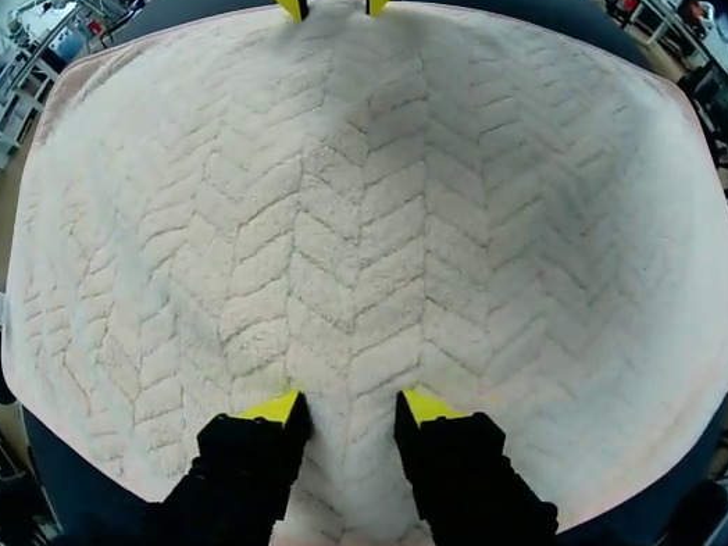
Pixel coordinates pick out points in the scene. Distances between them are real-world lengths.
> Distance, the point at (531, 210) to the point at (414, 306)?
The distance is about 6.9 cm.
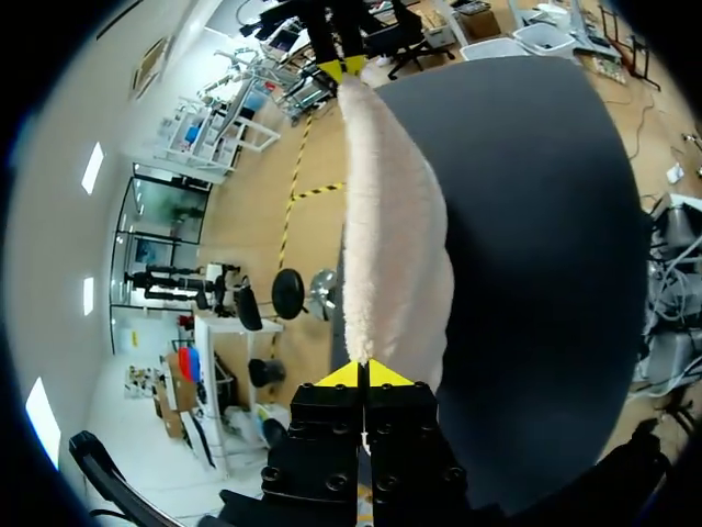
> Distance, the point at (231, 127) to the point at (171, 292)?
The distance is about 284.0 cm.
